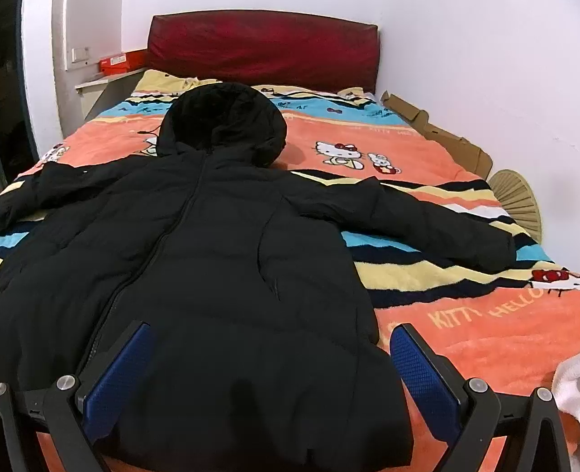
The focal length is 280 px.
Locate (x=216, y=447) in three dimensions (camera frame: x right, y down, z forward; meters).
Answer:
(-0.041, 0.125, 0.126)

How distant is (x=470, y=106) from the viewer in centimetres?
76.3

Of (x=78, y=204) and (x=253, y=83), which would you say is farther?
(x=253, y=83)

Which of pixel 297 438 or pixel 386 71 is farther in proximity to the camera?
pixel 386 71

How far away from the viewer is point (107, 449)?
11.4 cm

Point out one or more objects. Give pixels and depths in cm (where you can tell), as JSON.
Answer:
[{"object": "straw fan", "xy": [515, 202]}, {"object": "black hooded puffer coat", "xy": [185, 270], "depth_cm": 27.3}, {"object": "orange cartoon-cat blanket", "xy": [492, 333], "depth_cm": 27.4}]

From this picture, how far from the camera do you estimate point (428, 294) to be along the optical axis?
0.353 meters

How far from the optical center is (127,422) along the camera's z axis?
0.125 m

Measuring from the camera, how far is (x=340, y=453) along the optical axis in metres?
0.127

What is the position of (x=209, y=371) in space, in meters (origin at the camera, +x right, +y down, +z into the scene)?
(-0.052, 0.090, 0.164)

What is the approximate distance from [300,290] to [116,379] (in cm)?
21.0

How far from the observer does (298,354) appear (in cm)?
18.2

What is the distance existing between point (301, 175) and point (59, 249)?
19.47 inches

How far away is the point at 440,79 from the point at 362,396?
4.032 ft

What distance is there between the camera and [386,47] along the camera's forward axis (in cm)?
138.0

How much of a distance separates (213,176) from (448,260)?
45.5 centimetres

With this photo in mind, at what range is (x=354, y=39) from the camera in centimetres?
140.2

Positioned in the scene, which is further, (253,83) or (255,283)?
(253,83)
